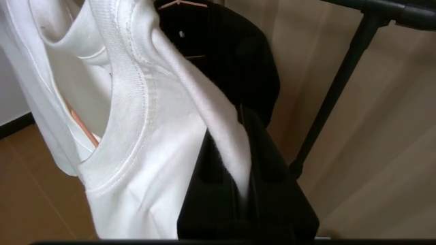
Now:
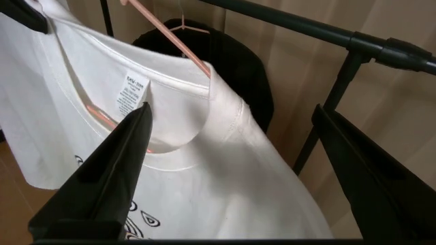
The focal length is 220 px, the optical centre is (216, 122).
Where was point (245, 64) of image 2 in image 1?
[248, 39]
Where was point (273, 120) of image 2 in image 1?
[279, 99]
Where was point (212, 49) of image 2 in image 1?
[212, 24]
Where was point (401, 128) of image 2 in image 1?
[417, 100]
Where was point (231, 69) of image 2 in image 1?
[233, 45]
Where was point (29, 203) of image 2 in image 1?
[42, 189]
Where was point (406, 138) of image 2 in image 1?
[422, 111]
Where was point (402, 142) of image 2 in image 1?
[417, 116]
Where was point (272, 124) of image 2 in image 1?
[278, 102]
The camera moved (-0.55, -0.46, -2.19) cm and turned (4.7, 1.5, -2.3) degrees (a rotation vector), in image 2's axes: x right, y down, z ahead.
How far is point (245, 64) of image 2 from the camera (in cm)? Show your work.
In image 1: (248, 39)
Lens distortion: small
Corrected for the turn = (248, 39) rotated by (-4.7, -1.5, 2.3) degrees = (244, 60)
Parallax in y = 60 - 64 = -4 px, too small to triangulate
Depth by eye ~ 63.6 cm
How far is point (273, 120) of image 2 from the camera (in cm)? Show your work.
In image 1: (279, 99)
Lens distortion: small
Corrected for the turn = (279, 99) rotated by (-4.7, -1.5, 2.3) degrees = (273, 120)
Parallax in x = 273 - 273 = 0 px, too small to triangulate
Depth by eye ~ 81.5 cm
